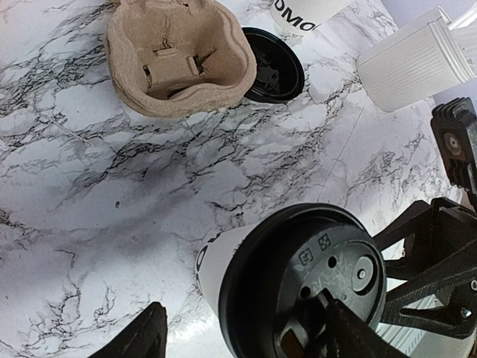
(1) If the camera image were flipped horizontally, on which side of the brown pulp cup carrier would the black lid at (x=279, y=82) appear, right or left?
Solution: Left
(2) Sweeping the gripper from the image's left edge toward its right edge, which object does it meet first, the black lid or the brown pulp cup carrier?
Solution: The brown pulp cup carrier
